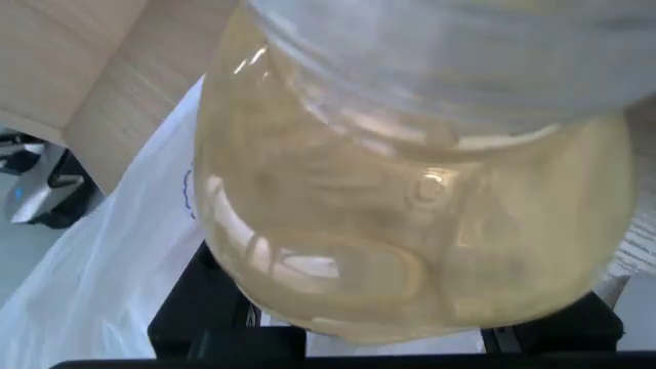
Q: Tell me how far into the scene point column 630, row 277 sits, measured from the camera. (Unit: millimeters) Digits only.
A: 165
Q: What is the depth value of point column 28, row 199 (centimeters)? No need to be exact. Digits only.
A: 137
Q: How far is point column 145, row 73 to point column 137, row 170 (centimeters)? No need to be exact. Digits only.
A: 29
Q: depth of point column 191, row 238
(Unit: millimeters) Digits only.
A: 248
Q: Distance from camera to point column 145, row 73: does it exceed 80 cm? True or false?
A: False
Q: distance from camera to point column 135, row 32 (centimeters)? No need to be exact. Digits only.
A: 46
